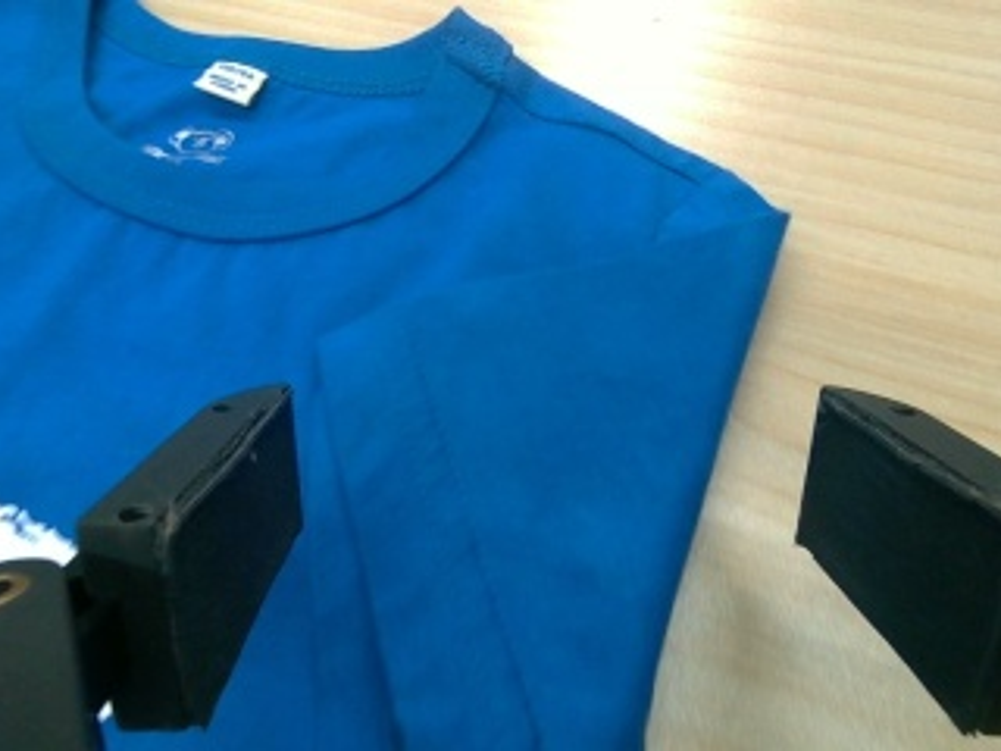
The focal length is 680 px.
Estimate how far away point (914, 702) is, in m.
0.108
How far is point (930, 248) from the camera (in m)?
0.154
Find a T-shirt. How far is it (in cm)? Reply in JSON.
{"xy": [392, 233], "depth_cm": 15.5}
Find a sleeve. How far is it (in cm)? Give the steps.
Location: (530, 392)
Opposite edges: (543, 273), (646, 705)
Size in the image = sqrt((646 - 543)^2 + (705 - 273)^2) = 444 px
Physical size ≈ 8.0 cm
Distance from the camera = focal length * physical size / size in the image = 680 * 8.0 / 444 = 12.3 cm
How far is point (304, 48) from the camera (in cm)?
18.8
